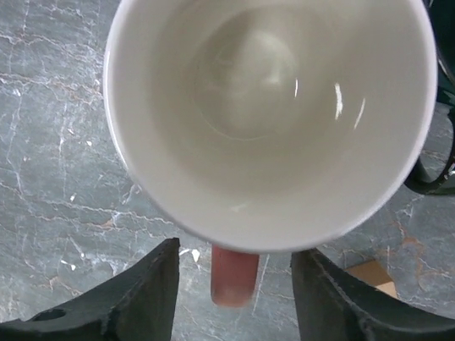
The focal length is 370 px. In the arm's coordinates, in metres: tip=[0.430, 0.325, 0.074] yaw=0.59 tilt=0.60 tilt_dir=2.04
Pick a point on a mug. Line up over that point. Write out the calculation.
Mug: at (334, 80)
Where the gripper would land: (235, 245)
Offset right in the picture ≈ 0.031 m
Offset up in the picture ≈ 0.064 m
Picture right, in the arm's axes = (cos(yaw), sin(yaw)) = (cos(0.59), sin(0.59)) = (0.831, 0.556)
Picture up, in the arm's axes = (-sin(yaw), cos(yaw)) = (-0.556, 0.831)
Move = offset right × picture right + offset up × picture up = 0.031 × (0.831, 0.556) + 0.064 × (-0.556, 0.831) = (-0.010, 0.070) m
Goal = tip + move = (0.430, 0.325) + (-0.010, 0.070) = (0.420, 0.395) m
Distance to move = √((-0.010)² + 0.070²) = 0.071 m
Lined up before moving (within 0.02 m)? 0.071 ≥ 0.02, so no
